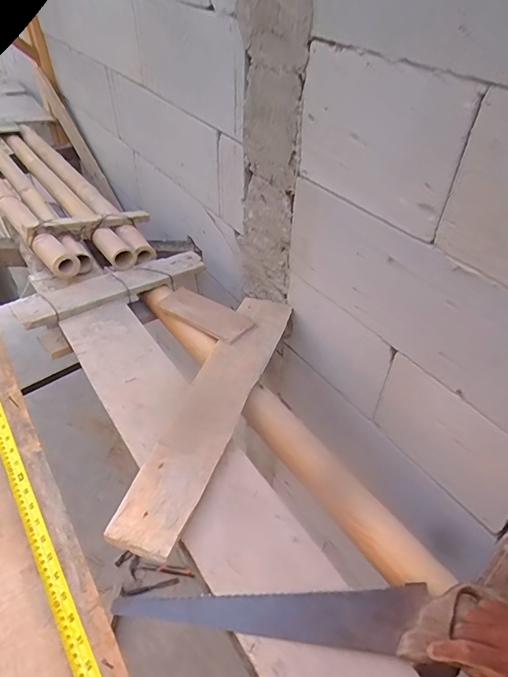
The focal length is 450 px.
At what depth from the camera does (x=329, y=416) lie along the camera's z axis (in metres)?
1.006

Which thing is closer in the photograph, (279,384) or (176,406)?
(176,406)

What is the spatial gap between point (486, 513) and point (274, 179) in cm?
68.3

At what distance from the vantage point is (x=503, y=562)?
0.634 meters

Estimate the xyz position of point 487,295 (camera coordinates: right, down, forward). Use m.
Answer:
(0.299, -0.055, 0.574)

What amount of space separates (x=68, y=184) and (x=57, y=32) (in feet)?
2.402

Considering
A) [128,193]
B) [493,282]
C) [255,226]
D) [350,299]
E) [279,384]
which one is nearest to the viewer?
[493,282]

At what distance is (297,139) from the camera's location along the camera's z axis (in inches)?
29.76

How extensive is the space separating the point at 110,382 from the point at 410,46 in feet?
2.247

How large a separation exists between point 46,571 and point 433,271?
0.612m

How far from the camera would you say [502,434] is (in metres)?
0.644

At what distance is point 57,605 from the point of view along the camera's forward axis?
0.477 metres

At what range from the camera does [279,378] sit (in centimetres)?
112.8

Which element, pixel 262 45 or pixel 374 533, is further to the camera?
pixel 262 45

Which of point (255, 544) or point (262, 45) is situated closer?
point (255, 544)

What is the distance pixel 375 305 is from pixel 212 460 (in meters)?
0.368

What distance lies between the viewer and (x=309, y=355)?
987mm

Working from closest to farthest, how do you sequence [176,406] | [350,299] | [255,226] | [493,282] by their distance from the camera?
1. [493,282]
2. [176,406]
3. [350,299]
4. [255,226]

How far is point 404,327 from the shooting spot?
716 millimetres

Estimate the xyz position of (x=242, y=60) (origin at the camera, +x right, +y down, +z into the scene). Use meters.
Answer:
(-0.020, -0.490, 0.793)

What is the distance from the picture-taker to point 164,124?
3.745 ft

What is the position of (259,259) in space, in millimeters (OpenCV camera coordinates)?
(11, -177, 1005)

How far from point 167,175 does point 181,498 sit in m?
0.931
